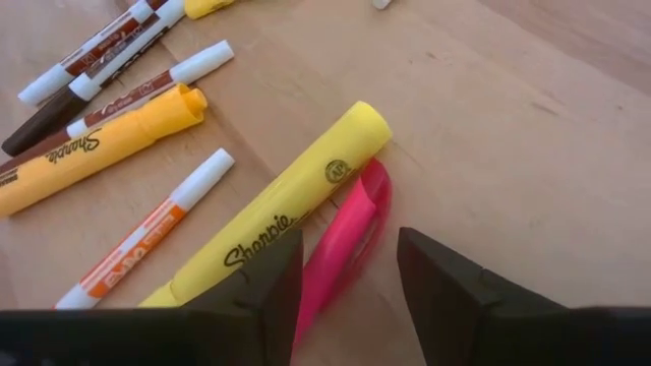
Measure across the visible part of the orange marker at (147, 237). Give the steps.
Actual size ≈ 1.0 cm
Opposite edges: (137, 226), (155, 245)
Apparent size = √((155 - 137)² + (245 - 226)²) = 26 px
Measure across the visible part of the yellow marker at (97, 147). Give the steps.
Actual size ≈ 1.6 cm
Opposite edges: (90, 133), (106, 165)
Apparent size = √((106 - 90)² + (165 - 133)²) = 36 px
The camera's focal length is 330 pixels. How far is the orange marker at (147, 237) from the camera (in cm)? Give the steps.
Depth = focal length × actual size / apparent size = 330 × 1.0 / 26 = 12.7 cm
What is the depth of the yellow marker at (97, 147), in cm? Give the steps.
Depth = focal length × actual size / apparent size = 330 × 1.6 / 36 = 14.7 cm
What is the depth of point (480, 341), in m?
0.063
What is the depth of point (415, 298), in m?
0.092
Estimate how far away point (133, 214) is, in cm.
14.6
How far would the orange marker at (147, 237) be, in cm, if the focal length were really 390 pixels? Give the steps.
Depth = focal length × actual size / apparent size = 390 × 1.0 / 26 = 15.0 cm
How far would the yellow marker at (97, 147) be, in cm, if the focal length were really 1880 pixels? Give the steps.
Depth = focal length × actual size / apparent size = 1880 × 1.6 / 36 = 83.6 cm
